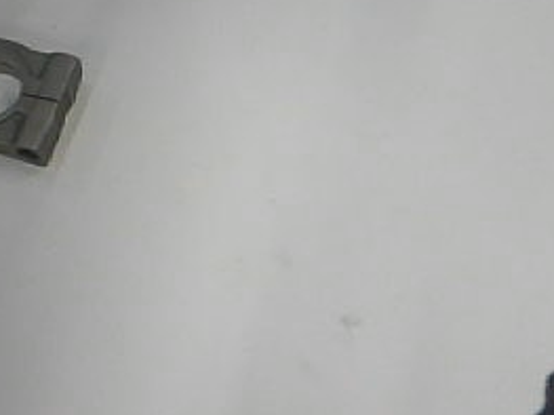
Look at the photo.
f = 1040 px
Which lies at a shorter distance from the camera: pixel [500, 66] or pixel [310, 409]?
pixel [310, 409]
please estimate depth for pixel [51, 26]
36.5 centimeters
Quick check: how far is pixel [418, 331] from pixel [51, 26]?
16.6 centimeters
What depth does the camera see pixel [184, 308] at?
32.2 centimeters
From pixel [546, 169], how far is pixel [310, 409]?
11.3 centimeters
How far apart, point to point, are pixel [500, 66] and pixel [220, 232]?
11.6 centimeters
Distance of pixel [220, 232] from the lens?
33.4 centimeters
